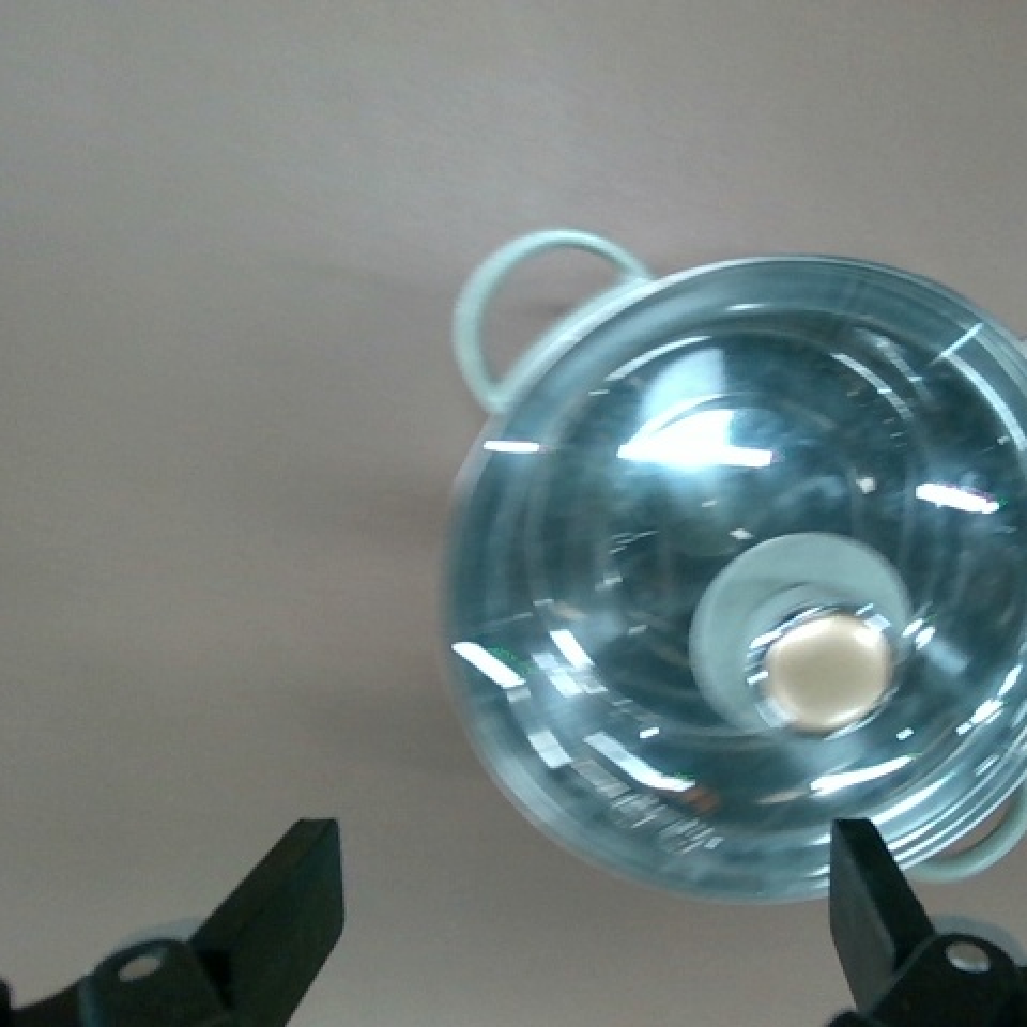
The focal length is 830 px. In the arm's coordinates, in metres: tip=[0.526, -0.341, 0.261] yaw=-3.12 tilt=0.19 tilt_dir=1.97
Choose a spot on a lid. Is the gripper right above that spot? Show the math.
Lid: at (777, 557)
Spot straight below the gripper: (582, 552)
Offset right in the image ≈ 0.061 m
Offset up in the image ≈ 0.024 m
Image right, in the arm's axes = (cos(yaw), sin(yaw)) = (cos(-3.12), sin(-3.12)) = (-1.000, -0.022)
Image up, in the arm's axes = (-sin(yaw), cos(yaw)) = (0.022, -1.000)
Move = offset right · image right + offset up · image up = 0.061 · (-1.000, -0.022) + 0.024 · (0.022, -1.000) = (-0.060, -0.025) m
Goal = tip + move = (0.526, -0.341) + (-0.060, -0.025) = (0.466, -0.366) m
Length of the move = √((-0.060)² + (-0.025)²) = 0.065 m
Lined up (within 0.02 m)? 0.065 ≥ 0.02, so no
